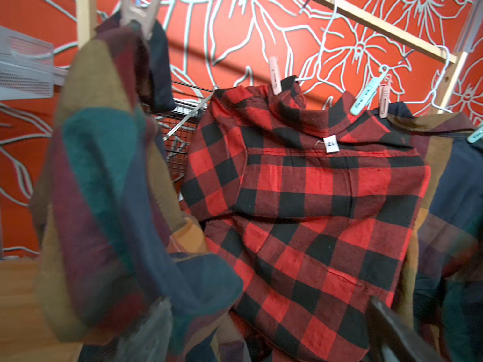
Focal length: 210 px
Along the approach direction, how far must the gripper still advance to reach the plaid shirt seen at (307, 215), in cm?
21.2 cm
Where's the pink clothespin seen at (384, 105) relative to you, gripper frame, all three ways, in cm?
22.4 cm right, 2.8 cm up, 37.8 cm forward
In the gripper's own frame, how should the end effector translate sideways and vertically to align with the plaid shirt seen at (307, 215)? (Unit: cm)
5.9 cm right, 10.1 cm down
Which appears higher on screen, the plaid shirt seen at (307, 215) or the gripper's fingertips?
the plaid shirt seen at (307, 215)
